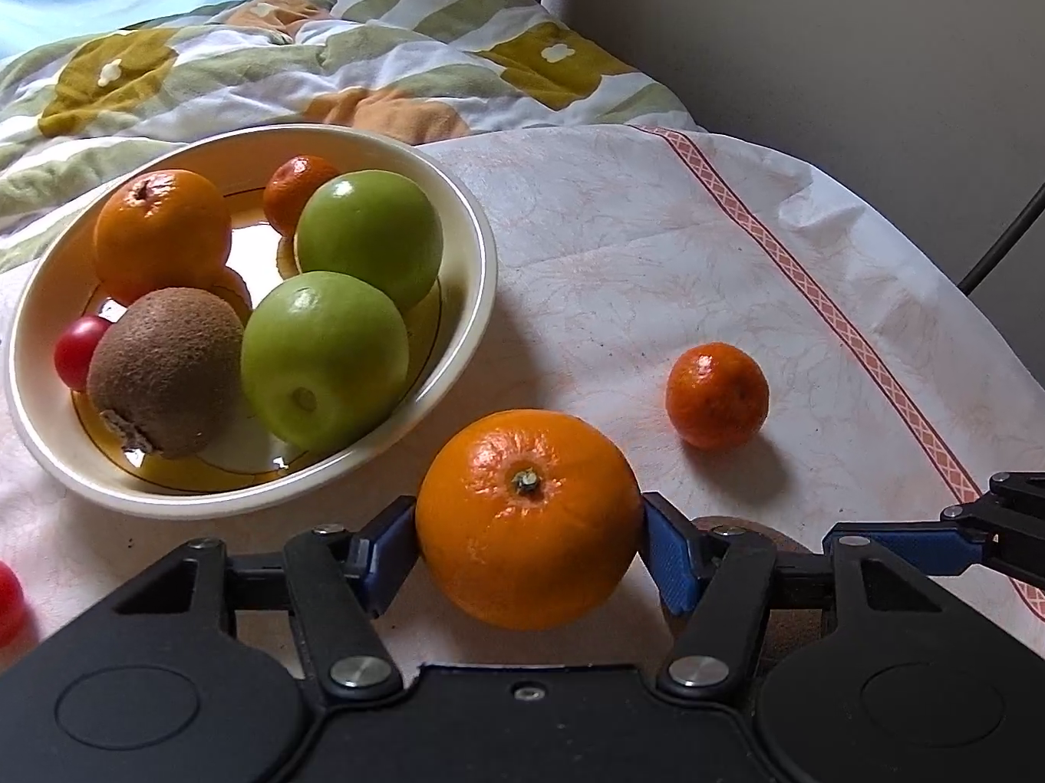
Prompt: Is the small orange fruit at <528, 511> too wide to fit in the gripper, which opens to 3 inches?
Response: no

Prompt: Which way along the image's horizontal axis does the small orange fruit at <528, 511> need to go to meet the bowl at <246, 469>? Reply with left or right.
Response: left

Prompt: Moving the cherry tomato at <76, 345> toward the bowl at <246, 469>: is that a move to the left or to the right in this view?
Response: right

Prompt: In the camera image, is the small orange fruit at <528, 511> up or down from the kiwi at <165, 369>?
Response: down

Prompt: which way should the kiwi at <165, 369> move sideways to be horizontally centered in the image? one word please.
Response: right

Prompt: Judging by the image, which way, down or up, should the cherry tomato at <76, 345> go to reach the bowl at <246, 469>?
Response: down

